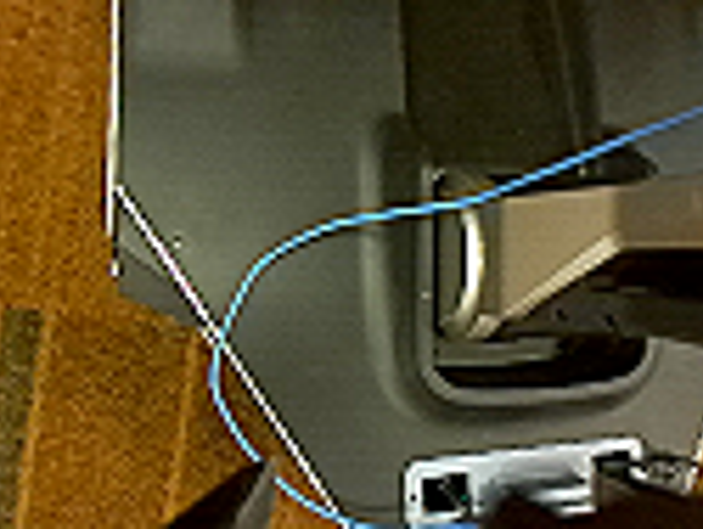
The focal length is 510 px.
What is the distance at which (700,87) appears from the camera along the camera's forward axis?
50.5 cm

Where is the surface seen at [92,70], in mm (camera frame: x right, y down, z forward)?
(-325, -244, 638)

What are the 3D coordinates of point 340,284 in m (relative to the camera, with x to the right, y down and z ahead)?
(-0.009, 0.015, 0.390)

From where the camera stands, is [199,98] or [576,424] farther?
[576,424]

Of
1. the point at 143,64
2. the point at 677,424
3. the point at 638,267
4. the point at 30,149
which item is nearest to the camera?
the point at 638,267

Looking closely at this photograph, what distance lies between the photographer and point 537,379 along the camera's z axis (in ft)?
1.384

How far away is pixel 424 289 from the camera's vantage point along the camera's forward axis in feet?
1.210

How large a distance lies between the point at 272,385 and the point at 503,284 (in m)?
0.183

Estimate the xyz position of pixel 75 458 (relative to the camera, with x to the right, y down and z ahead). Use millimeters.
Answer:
(-351, 248, 647)

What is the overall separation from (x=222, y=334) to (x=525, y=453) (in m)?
0.264

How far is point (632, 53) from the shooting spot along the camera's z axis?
0.489 meters

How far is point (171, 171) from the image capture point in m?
0.375

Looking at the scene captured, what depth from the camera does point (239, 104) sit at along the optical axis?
1.280 feet

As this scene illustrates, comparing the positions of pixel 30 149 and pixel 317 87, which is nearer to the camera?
pixel 317 87

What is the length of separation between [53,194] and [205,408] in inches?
13.12

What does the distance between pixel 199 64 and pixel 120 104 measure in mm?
65

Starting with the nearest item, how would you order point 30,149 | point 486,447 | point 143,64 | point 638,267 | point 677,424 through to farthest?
point 638,267, point 143,64, point 486,447, point 677,424, point 30,149

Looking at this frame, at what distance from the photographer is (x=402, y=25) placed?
1.405ft

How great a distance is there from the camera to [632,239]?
0.243 metres

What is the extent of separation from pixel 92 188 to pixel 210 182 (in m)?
0.343

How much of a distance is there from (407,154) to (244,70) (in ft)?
0.466

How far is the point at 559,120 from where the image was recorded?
49.1cm

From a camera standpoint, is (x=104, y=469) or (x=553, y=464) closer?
(x=553, y=464)
